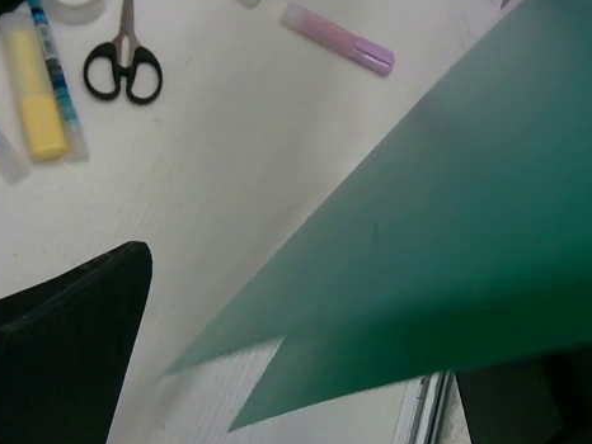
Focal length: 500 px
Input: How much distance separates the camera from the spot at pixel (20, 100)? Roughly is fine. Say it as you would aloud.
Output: Thirty-four centimetres
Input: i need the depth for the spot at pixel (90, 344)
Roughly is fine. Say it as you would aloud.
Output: Eleven centimetres
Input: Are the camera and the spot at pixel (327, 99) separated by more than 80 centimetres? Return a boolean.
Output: False
